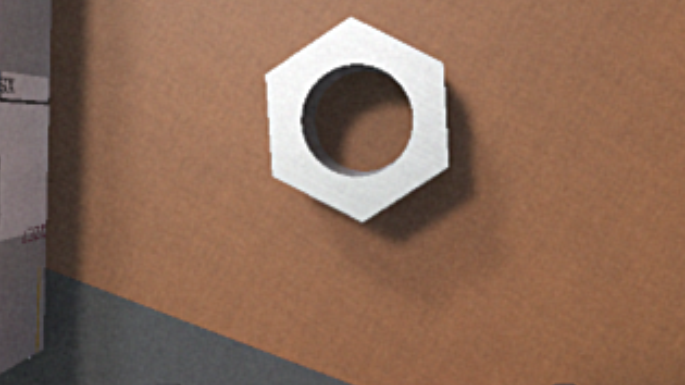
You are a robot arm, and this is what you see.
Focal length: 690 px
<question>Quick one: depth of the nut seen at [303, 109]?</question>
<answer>153 millimetres.</answer>
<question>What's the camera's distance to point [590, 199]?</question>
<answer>165 millimetres.</answer>
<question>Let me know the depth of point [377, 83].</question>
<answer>169 millimetres.</answer>
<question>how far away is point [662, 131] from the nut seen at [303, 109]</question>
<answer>85 millimetres.</answer>
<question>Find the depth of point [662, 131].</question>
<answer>162 millimetres.</answer>
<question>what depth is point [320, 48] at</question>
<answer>149 millimetres.</answer>
